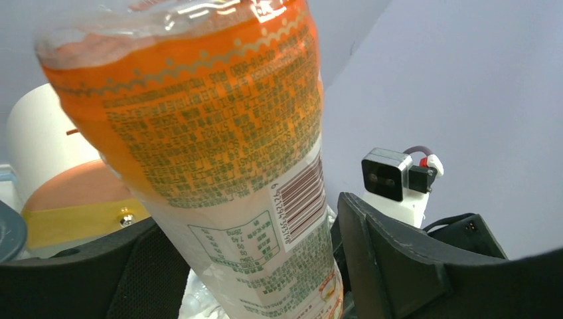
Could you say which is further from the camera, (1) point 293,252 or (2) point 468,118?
(2) point 468,118

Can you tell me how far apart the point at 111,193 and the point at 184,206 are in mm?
359

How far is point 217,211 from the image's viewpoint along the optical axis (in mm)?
76

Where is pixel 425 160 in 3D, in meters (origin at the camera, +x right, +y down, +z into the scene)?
(0.129, -0.003, 0.262)

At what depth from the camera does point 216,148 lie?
0.065 metres

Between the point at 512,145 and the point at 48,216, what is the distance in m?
0.875

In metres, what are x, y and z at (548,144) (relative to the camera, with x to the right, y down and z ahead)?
(0.571, -0.040, 0.614)

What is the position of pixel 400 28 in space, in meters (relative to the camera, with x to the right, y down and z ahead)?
(0.324, -0.375, 0.797)

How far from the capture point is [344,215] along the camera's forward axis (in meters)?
0.137

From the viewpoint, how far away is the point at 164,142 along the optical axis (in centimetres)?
6.3

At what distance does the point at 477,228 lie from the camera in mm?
272

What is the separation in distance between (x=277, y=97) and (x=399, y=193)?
223mm

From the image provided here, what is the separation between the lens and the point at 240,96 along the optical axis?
0.062 m

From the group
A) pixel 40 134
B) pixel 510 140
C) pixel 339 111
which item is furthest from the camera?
pixel 339 111

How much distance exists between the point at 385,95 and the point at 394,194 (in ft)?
2.138

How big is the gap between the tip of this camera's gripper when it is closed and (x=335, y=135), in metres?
0.843

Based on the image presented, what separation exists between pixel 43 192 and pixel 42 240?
3.65 inches

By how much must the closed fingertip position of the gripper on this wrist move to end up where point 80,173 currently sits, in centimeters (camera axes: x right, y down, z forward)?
(-22.5, -0.7, 17.5)

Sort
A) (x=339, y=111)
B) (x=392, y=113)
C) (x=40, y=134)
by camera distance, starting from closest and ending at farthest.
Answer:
1. (x=40, y=134)
2. (x=392, y=113)
3. (x=339, y=111)

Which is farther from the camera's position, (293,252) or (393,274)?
(293,252)

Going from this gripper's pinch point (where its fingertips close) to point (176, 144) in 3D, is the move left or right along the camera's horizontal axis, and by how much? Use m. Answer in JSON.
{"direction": "left", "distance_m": 0.016}

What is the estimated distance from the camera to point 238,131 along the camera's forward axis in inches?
2.55

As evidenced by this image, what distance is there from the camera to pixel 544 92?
61.0cm

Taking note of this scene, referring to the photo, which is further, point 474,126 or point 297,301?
point 474,126

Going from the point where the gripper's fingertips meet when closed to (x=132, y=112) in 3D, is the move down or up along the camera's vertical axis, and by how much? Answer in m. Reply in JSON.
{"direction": "up", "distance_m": 0.029}

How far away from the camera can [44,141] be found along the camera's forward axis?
0.345 meters

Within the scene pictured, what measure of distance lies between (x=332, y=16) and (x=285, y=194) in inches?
29.78
